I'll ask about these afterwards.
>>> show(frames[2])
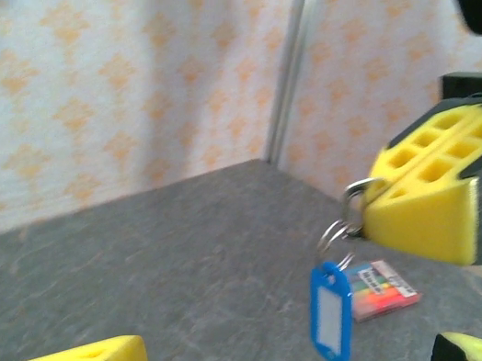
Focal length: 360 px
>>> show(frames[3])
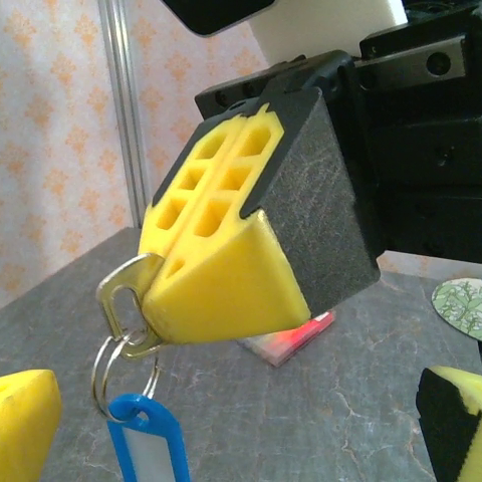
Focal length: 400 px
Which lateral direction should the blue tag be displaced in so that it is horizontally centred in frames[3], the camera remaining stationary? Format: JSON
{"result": "right"}
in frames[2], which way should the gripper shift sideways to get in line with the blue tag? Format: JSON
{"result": "right"}
